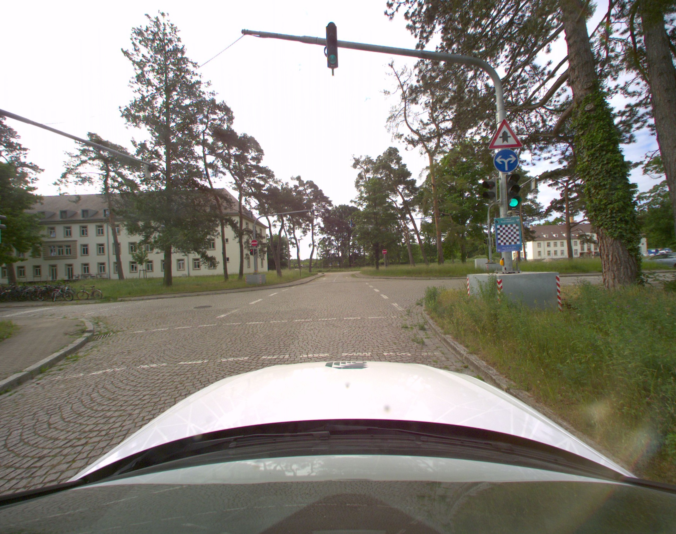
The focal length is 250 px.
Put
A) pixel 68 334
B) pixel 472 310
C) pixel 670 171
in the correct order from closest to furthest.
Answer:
pixel 472 310, pixel 670 171, pixel 68 334

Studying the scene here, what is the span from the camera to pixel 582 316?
4.31m

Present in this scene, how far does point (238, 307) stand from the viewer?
1071cm

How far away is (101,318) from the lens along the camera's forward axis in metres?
9.86

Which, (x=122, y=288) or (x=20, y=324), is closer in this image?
(x=20, y=324)

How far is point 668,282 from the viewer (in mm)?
6421

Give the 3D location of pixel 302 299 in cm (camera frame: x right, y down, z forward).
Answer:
(-190, 159, 1189)

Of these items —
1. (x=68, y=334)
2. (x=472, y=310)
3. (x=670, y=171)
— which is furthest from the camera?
(x=68, y=334)

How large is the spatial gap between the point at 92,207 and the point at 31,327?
6006 centimetres

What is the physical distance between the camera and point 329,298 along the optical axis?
38.9 ft

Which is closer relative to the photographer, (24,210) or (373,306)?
(373,306)

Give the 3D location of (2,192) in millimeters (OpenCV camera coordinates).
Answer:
(-26828, -5716, 19969)

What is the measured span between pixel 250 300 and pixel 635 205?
14030mm

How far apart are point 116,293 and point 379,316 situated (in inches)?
843

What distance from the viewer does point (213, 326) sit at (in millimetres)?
7099

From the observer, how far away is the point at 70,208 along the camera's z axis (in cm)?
5081

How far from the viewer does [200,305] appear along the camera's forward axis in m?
11.7

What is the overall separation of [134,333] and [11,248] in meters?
25.8

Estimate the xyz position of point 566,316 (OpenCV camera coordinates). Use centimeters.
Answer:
(417, 94, 472)

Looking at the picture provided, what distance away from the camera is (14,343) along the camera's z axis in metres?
6.26

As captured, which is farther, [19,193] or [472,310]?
[19,193]

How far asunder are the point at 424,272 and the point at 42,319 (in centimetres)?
2691

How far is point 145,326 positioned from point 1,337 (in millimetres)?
2941
